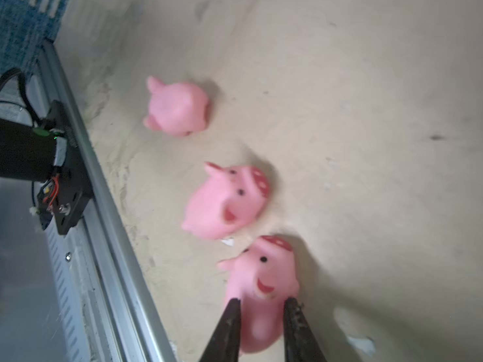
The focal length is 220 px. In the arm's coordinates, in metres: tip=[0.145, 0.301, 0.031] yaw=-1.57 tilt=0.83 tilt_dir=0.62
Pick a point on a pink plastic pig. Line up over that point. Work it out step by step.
Pink plastic pig: at (226, 204)
Where the gripper would land: (260, 313)
Offset right in the image: about -0.014 m
Offset up in the image: about 0.044 m
Image right, in the arm's axes = (cos(yaw), sin(yaw)) = (cos(-1.57), sin(-1.57)) = (0.001, -1.000)
Image up, in the arm's axes = (-sin(yaw), cos(yaw)) = (1.000, 0.001)
Move = offset right * image right + offset up * image up = -0.014 * (0.001, -1.000) + 0.044 * (1.000, 0.001) = (0.044, 0.014) m
Target = tip + move = (0.145, 0.301) + (0.044, 0.014) = (0.189, 0.315) m
Length of the move = sqrt(0.044^2 + 0.014^2) = 0.046 m
Lined up to begin with (within 0.02 m)? 0.046 >= 0.02, so no
